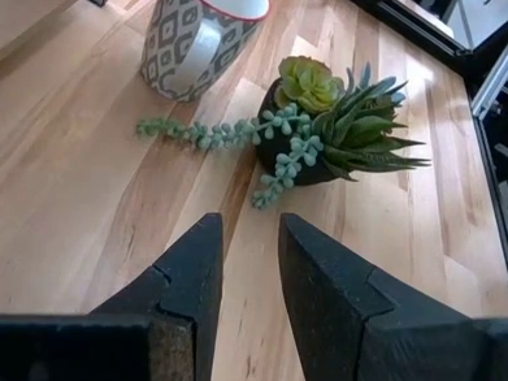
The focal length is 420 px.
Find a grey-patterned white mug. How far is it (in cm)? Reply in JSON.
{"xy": [207, 37], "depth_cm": 29.2}
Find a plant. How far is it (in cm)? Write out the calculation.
Pixel: (311, 89)
Edge pixels: (282, 80), (343, 92)
Span in pixels = √((343 - 282)² + (92 - 80)²) = 62 px
Real span ≈ 5.3 cm
Distance from the camera = focal length × real span / span in pixels = 420 × 5.3 / 62 = 35.9 cm
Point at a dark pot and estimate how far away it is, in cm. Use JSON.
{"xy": [316, 174], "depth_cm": 33.5}
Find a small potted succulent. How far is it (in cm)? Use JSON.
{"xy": [322, 125], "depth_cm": 32.0}
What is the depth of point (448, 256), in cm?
42.9
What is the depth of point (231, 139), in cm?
35.3
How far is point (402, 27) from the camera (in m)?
0.718
